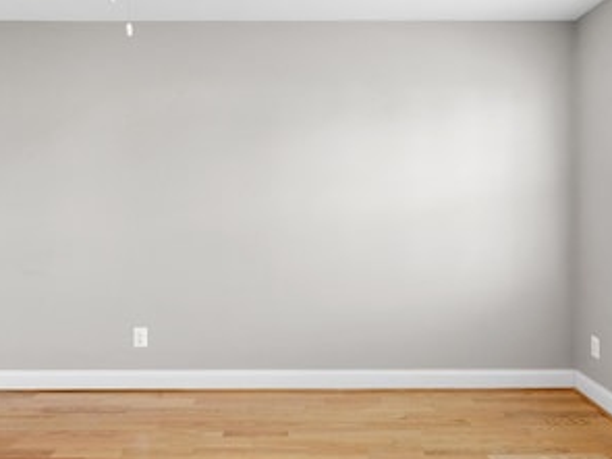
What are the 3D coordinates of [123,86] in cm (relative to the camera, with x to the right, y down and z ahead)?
(-117, -92, 422)

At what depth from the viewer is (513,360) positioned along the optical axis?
4.24 m

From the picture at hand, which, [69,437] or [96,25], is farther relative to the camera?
[96,25]

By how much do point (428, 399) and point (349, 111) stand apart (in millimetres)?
1859

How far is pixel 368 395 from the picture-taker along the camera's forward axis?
4137 mm

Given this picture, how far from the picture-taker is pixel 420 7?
3.82 meters

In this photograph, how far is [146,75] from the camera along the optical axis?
421cm

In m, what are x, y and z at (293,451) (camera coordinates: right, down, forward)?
(-0.06, 1.08, 3.24)

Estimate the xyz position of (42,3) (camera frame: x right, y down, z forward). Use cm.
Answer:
(-151, -130, 379)

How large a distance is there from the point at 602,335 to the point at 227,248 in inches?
91.8

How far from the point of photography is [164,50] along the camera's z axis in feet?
13.8

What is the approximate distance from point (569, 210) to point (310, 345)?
1.88 m

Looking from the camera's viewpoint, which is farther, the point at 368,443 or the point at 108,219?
the point at 108,219

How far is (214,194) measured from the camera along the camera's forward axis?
13.9 ft

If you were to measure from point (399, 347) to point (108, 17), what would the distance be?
109 inches

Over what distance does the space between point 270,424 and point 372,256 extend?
124 cm

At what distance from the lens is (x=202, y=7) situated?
3845mm

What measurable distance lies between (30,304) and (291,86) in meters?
2.18

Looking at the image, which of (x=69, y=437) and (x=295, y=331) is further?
(x=295, y=331)

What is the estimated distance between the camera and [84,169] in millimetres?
4256

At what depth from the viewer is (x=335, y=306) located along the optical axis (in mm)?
4265
